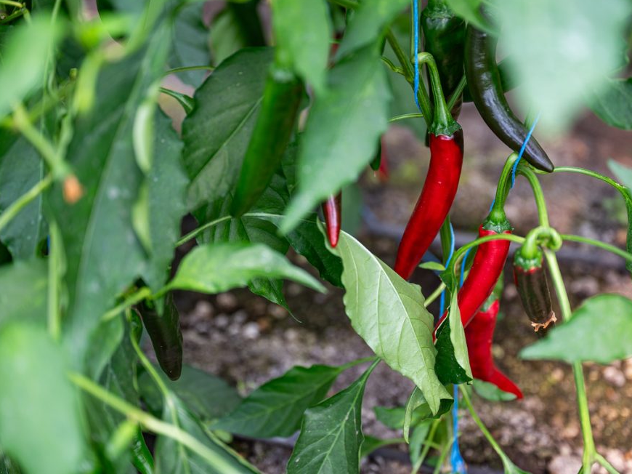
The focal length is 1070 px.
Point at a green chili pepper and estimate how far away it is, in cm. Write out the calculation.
Location: (533, 290)
Edge pixels: (521, 247), (545, 336)
Apparent size = sqrt((545 - 521)^2 + (336 - 247)^2) = 92 px
Actual size ≈ 5.6 cm
Depth = focal length * actual size / apparent size = 1070 * 5.6 / 92 = 65.1 cm
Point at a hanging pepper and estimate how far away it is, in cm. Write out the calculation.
Location: (434, 181)
Edge pixels: (407, 277), (427, 53)
Apparent size = sqrt((427 - 407)^2 + (277 - 53)^2) = 225 px
Actual size ≈ 14.9 cm
Depth = focal length * actual size / apparent size = 1070 * 14.9 / 225 = 70.9 cm
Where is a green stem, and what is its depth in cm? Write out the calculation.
Location: (577, 365)
Edge pixels: (552, 251), (590, 468)
Apparent size = sqrt((590 - 552)^2 + (468 - 251)^2) = 220 px
Actual size ≈ 12.6 cm
Depth = focal length * actual size / apparent size = 1070 * 12.6 / 220 = 61.3 cm
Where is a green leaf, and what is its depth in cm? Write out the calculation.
Location: (104, 194)
Edge pixels: (78, 360), (163, 24)
Apparent size = sqrt((163 - 78)^2 + (360 - 24)^2) = 347 px
Actual size ≈ 17.1 cm
Depth = focal length * actual size / apparent size = 1070 * 17.1 / 347 = 52.7 cm
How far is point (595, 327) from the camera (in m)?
0.55
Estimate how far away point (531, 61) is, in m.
0.45
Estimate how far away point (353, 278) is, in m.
0.66
